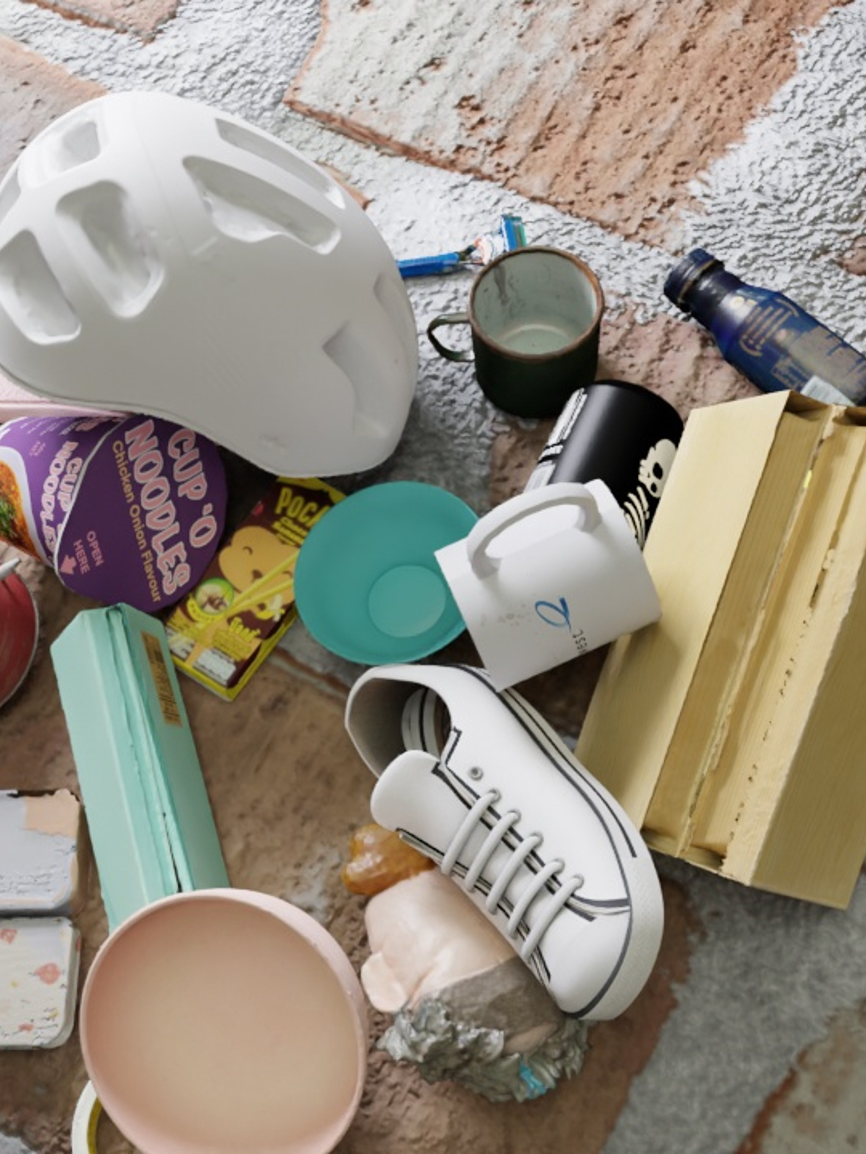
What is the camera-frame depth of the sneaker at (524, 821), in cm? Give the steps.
Opposite edges: (362, 675), (652, 973)
Real size across the view ~ 21.7 cm
Size in pixels = sqrt((652 - 362)**2 + (973 - 675)**2) = 416 px
Focal length ~ 1470 px
Depth = focal length * real size / size in pixels = 1470 * 21.7 / 416 = 76.7 cm
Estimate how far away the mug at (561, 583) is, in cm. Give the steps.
Opposite edges: (459, 613), (634, 534)
Real size across the view ~ 10.2 cm
Size in pixels = sqrt((634 - 459)**2 + (613 - 534)**2) = 192 px
Depth = focal length * real size / size in pixels = 1470 * 10.2 / 192 = 78.1 cm
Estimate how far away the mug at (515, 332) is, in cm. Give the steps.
Opposite edges: (597, 275), (482, 394)
Real size across the view ~ 10.6 cm
Size in pixels = sqrt((597 - 482)**2 + (394 - 275)**2) = 165 px
Depth = focal length * real size / size in pixels = 1470 * 10.6 / 165 = 94.4 cm
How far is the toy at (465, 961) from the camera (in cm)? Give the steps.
Opposite edges: (350, 839), (572, 1077)
Real size across the view ~ 17.6 cm
Size in pixels = sqrt((572 - 350)**2 + (1077 - 839)**2) = 325 px
Depth = focal length * real size / size in pixels = 1470 * 17.6 / 325 = 79.6 cm
